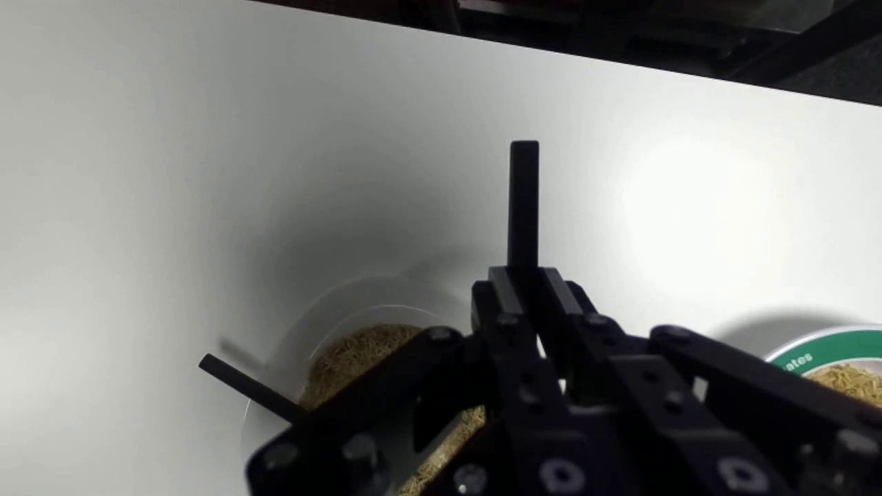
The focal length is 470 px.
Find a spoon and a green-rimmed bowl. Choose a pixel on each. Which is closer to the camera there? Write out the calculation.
Spoon: pixel (524, 200), depth: about 16.6 cm
Green-rimmed bowl: pixel (827, 350), depth: about 27.3 cm
Comparison: 16.6 < 27.3
Answer: spoon
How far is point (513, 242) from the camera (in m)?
0.168
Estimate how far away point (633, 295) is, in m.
0.331
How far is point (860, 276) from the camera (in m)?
0.311
